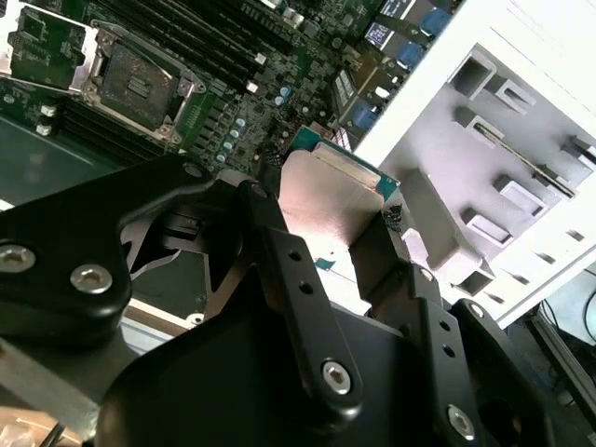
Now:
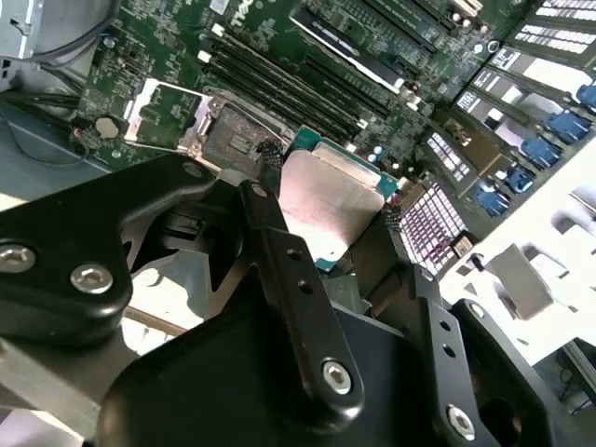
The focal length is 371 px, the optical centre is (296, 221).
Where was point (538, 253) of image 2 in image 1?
[476, 214]
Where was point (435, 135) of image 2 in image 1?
[342, 72]
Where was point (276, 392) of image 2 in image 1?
on the gripper
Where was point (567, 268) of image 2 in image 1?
[508, 231]
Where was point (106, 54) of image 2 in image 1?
out of view
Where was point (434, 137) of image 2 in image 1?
[340, 74]
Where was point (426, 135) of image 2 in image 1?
[336, 75]
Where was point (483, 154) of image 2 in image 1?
[366, 72]
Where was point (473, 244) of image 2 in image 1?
hidden
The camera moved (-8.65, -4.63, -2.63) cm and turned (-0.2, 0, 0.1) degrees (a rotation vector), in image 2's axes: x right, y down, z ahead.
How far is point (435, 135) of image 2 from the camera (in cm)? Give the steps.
In image 1: (342, 72)
Lens distortion: small
Corrected for the turn = (342, 72) rotated by (0.2, 0, -0.1) degrees = (342, 70)
Parallax in x = 342 - 435 = -93 px
Pixels from centre = 342 - 296 = 46 px
Depth = (focal length * move right - pixels from centre * move ahead) / parallax = (371 * (-8.65) - 46 * (-2.63)) / (-93) = (-3209.15 - (-120.98)) / (-93) = -3088.17 / (-93) = 33.2 cm
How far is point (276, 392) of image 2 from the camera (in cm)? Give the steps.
In image 1: it moves with the camera, so can't triangulate
Estimated depth ≈ 6.3 cm
